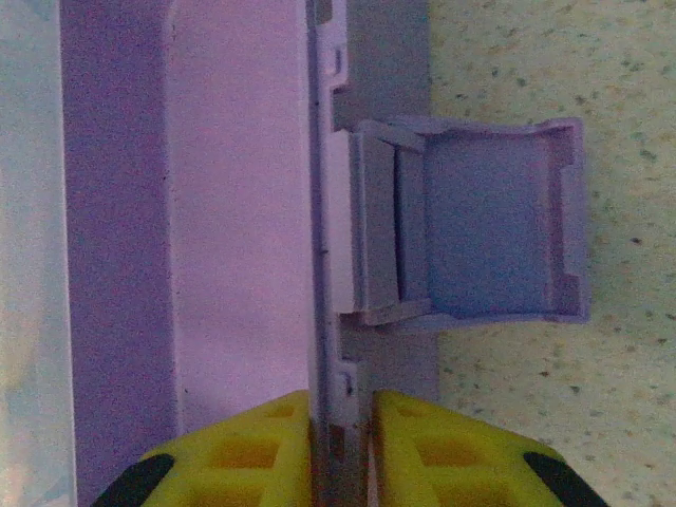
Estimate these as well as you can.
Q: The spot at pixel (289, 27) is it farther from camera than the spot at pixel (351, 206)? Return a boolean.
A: True
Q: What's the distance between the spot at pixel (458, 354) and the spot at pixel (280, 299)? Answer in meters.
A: The segment joining the spot at pixel (458, 354) and the spot at pixel (280, 299) has a length of 0.076 metres.
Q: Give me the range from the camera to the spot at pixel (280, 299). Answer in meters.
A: The spot at pixel (280, 299) has a depth from the camera of 0.174 metres.
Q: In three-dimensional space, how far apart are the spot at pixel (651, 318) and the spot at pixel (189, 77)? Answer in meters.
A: The spot at pixel (651, 318) and the spot at pixel (189, 77) sit about 0.209 metres from each other.
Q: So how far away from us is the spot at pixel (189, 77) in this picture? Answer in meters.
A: Relative to the camera, the spot at pixel (189, 77) sits at a depth of 0.201 metres.
